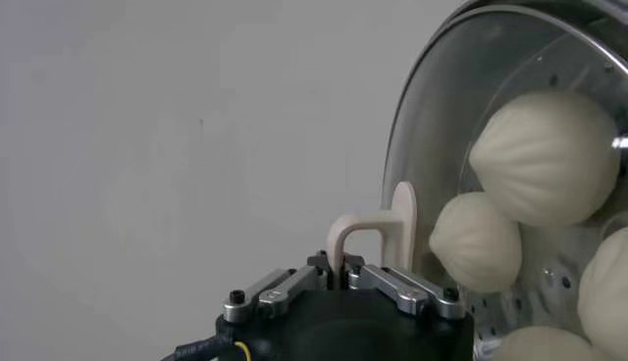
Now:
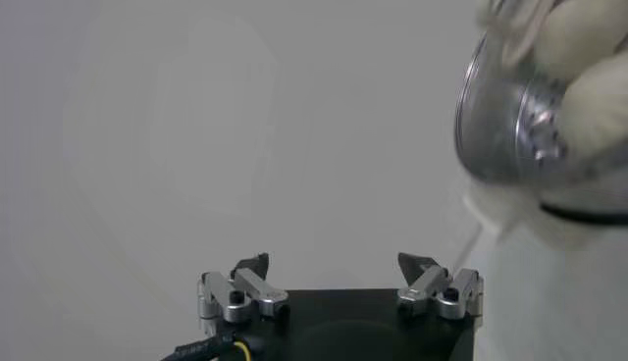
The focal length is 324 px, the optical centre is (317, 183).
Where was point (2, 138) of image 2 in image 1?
out of view
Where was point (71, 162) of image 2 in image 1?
out of view
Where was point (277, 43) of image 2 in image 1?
[194, 243]
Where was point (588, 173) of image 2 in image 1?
moved
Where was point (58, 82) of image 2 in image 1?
out of view
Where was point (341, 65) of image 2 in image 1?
[268, 241]
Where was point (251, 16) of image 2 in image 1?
[159, 226]
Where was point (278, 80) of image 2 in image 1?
[209, 279]
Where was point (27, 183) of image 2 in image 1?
out of view
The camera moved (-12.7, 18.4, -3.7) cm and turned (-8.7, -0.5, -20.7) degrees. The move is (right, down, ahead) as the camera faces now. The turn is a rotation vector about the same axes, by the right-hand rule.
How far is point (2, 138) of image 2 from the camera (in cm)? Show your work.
Same point in image 1: out of view, so can't triangulate
Depth ≈ 62.5 cm
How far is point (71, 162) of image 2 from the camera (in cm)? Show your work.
Same point in image 1: out of view, so can't triangulate
Depth ≈ 62.5 cm
